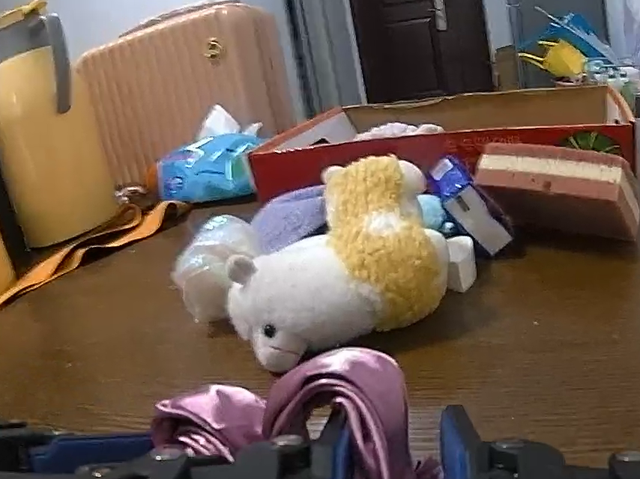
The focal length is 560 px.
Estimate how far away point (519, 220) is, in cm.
37.4
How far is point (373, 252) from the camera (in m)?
0.272
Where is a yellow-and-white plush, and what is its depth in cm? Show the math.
Position in the image: (304, 299)
Endpoints: (227, 299), (422, 226)
Size in pixels = √((422 - 227)² + (299 - 226)²) = 208 px
Real size ≈ 10.7 cm
Depth = focal length · real size / size in pixels = 560 · 10.7 / 208 = 28.8 cm
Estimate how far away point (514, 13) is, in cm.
277.8
